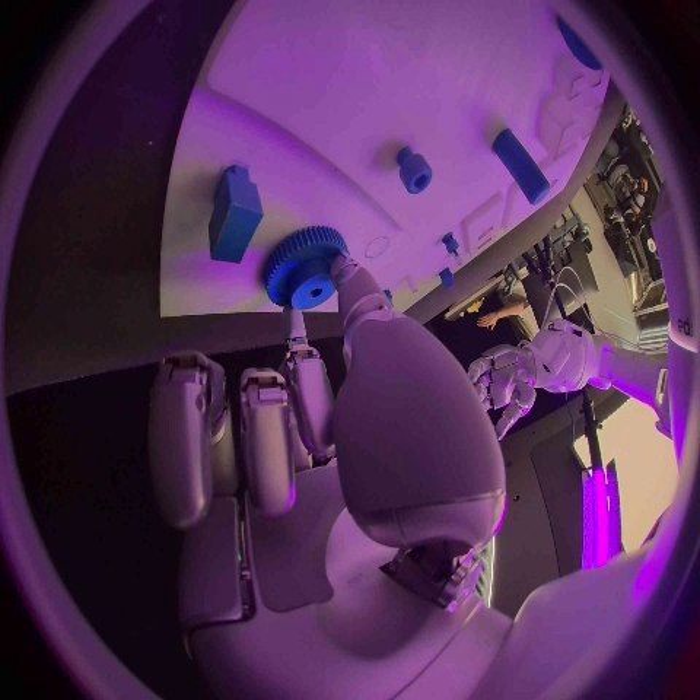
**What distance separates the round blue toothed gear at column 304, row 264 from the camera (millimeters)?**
111 mm

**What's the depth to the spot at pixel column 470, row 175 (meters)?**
0.101 m

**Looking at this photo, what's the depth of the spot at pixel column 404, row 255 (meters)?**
0.185 m

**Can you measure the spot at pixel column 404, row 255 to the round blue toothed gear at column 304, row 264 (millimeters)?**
118 mm

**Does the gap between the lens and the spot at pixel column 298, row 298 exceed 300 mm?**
Nope

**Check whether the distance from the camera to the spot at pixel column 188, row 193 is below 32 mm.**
Nope

